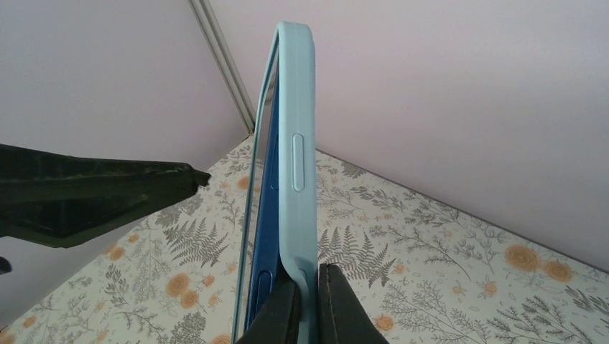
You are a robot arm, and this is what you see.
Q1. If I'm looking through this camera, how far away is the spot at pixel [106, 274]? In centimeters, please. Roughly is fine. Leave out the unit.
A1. 57

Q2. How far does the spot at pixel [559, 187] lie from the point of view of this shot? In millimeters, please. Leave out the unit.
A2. 362

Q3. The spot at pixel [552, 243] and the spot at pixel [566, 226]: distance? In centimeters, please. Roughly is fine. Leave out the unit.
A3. 4

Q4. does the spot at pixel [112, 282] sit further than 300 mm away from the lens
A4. yep

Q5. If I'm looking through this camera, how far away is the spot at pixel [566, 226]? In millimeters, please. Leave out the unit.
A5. 388

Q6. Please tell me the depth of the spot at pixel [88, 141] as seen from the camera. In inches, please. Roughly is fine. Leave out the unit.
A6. 23

